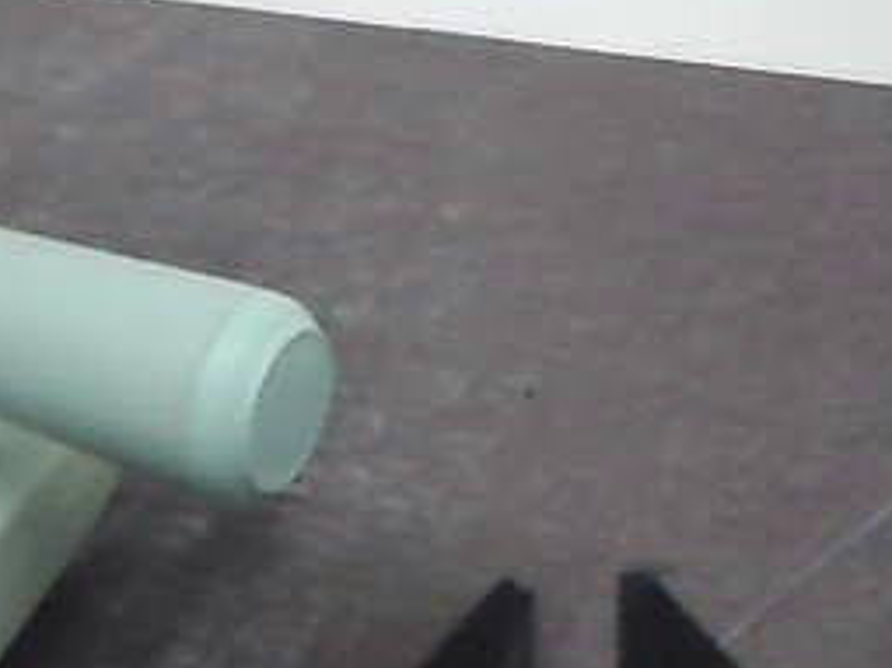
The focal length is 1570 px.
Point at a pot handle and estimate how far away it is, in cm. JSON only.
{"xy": [173, 372], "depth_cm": 22.2}
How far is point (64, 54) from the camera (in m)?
0.68
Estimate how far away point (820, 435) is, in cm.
44.5
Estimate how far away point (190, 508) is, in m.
0.39
